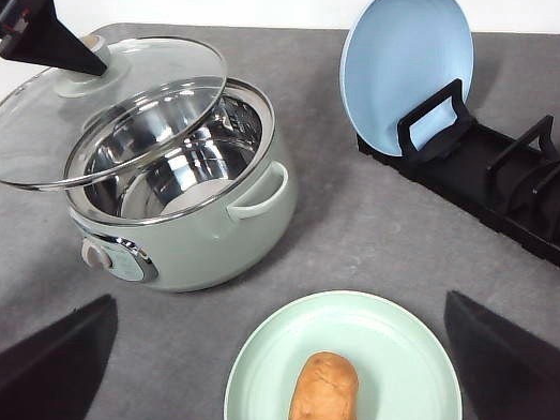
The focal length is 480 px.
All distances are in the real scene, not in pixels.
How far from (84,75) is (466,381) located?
498mm

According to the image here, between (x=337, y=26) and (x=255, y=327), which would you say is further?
(x=337, y=26)

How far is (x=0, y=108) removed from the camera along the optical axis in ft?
1.634

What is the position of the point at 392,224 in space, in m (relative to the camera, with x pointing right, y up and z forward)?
(0.128, -0.016, 0.554)

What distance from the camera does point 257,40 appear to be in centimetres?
90.5

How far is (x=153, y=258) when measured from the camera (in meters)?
0.474

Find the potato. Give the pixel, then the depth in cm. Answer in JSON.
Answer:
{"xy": [323, 402], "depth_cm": 38.7}

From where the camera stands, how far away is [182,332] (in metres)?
0.519

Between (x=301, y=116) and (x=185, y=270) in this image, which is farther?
(x=301, y=116)

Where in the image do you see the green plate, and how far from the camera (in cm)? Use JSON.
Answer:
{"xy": [400, 365], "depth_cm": 43.9}

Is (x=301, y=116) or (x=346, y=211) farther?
(x=301, y=116)

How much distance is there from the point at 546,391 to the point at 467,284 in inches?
16.78

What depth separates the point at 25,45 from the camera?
41.0 centimetres

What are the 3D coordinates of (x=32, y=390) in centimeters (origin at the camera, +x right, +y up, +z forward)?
(-4.4, -3.2, 8.8)

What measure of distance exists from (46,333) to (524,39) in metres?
0.801

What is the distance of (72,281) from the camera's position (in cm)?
60.1

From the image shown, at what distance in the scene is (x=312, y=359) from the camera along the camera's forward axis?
0.423 meters

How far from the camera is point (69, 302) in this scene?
580mm

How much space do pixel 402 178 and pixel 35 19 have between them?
1.386ft
